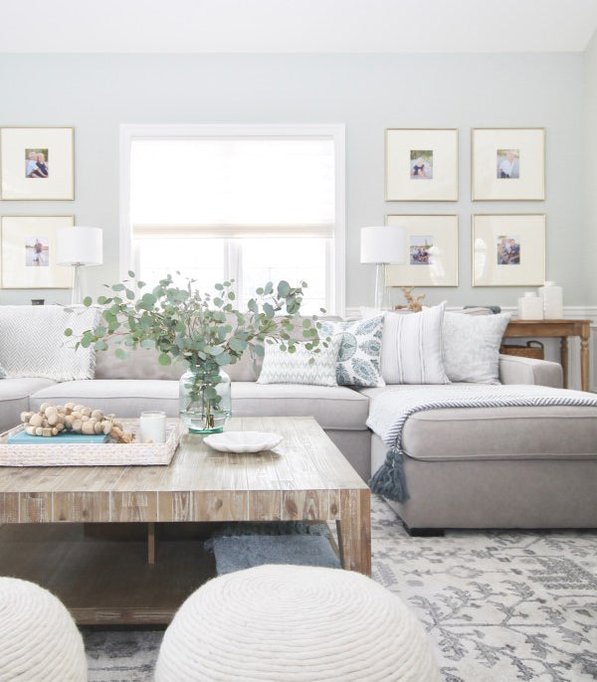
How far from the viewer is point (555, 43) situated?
4.53 m

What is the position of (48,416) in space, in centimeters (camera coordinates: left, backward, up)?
(64, -157, -19)

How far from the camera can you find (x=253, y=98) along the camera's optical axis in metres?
4.55

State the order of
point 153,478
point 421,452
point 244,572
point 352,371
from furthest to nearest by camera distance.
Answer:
point 352,371 > point 421,452 > point 153,478 > point 244,572

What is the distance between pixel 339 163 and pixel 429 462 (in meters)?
2.96

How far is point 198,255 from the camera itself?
15.3ft

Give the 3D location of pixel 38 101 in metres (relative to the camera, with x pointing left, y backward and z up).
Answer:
(1.91, -4.52, 1.75)

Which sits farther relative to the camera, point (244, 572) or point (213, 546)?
point (213, 546)

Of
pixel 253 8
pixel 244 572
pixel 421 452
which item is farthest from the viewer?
pixel 253 8

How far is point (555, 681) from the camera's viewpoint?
1.26 meters

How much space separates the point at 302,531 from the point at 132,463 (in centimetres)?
54

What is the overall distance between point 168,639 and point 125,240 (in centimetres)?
397

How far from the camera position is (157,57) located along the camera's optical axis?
4512mm

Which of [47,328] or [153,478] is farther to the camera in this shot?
[47,328]

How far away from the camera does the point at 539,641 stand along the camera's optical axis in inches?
56.2

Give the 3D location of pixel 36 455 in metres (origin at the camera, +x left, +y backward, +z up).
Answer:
(0.64, -1.50, -0.28)

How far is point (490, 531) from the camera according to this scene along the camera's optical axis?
2232mm

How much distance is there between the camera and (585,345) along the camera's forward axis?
13.8ft

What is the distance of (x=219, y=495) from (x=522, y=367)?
2.08m

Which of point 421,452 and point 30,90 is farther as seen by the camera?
point 30,90

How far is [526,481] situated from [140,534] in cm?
132

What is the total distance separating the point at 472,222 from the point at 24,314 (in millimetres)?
3156

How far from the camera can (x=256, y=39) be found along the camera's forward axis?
445cm
